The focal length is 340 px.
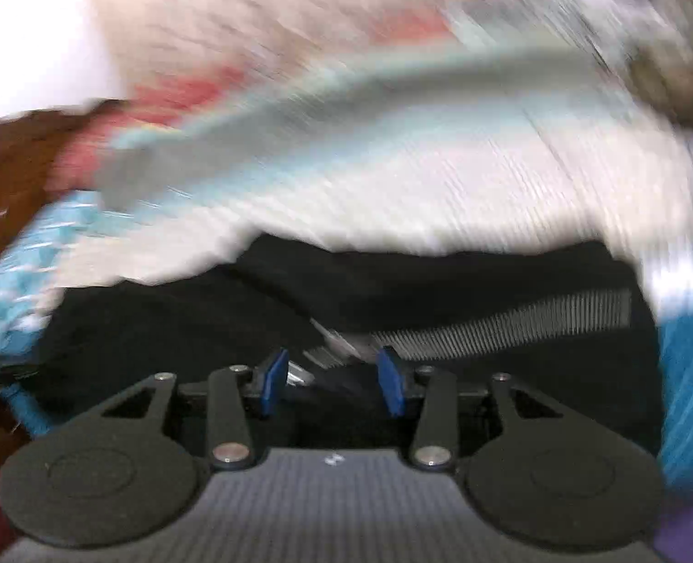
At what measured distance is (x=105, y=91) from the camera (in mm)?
1130

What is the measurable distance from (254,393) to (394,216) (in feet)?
0.911

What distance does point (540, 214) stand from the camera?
0.264 metres

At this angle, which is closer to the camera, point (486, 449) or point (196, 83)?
point (486, 449)

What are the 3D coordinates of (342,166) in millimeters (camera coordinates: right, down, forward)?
(-5, -167, 485)

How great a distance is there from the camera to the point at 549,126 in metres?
0.375

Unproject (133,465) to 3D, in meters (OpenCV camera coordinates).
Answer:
(-0.037, 0.033, 0.046)

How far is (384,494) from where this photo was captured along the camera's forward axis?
0.156ft

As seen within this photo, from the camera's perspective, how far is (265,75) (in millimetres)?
939

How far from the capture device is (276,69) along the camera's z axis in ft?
3.067

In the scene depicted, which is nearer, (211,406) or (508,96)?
(211,406)

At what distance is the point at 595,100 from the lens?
0.390 meters

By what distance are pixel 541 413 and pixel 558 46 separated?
713 millimetres

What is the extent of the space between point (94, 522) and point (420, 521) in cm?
4.9

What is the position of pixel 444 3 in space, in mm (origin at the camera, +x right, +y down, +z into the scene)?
(382, -1031, 932)

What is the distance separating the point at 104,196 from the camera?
0.798 meters

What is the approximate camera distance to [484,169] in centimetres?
34.6

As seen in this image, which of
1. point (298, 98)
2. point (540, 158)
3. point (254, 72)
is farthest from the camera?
point (254, 72)

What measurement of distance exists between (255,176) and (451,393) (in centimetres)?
58.4

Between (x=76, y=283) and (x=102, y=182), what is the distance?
408 millimetres

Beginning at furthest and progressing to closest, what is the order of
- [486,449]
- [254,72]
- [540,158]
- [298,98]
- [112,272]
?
[254,72] > [298,98] > [112,272] > [540,158] > [486,449]

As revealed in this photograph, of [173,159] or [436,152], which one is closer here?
[436,152]

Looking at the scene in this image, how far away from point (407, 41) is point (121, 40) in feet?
4.404
